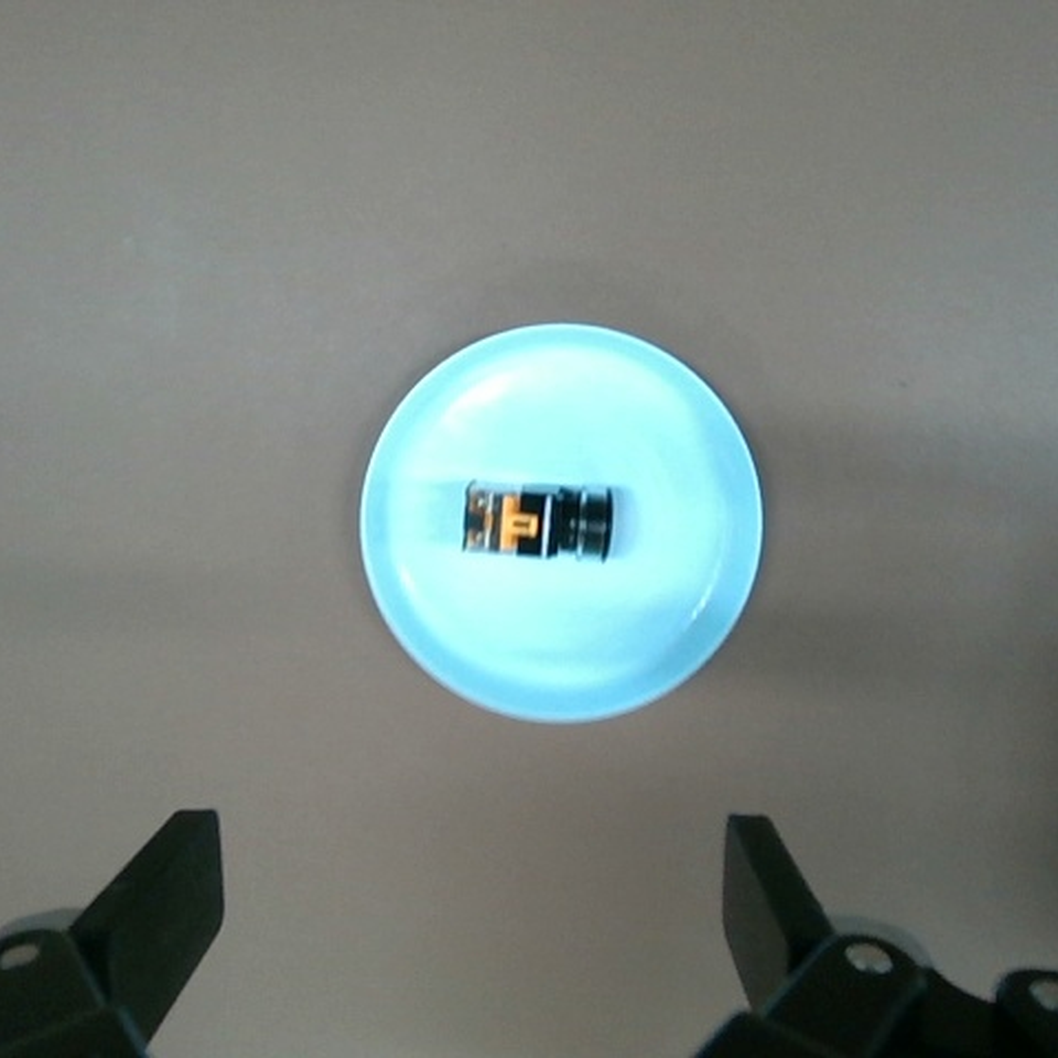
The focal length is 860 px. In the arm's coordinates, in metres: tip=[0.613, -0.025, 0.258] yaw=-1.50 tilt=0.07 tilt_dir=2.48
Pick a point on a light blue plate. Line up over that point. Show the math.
Light blue plate: at (560, 638)
Spot straight below the gripper: (530, 594)
Error right in the image ≈ 0.013 m
Error up in the image ≈ -0.022 m
Image right, in the arm's axes = (cos(yaw), sin(yaw)) = (cos(-1.50), sin(-1.50)) = (0.071, -0.997)
Image up, in the arm's axes = (-sin(yaw), cos(yaw)) = (0.997, 0.071)
Move = error right × image right + error up × image up = 0.013 × (0.071, -0.997) + (-0.022) × (0.997, 0.071) = (-0.021, -0.015) m
New position = tip + move = (0.613, -0.025) + (-0.021, -0.015) = (0.592, -0.040) m
Distance to move = √((-0.021)² + (-0.015)²) = 0.026 m
Lined up before moving (within 0.02 m)? 0.026 ≥ 0.02, so no
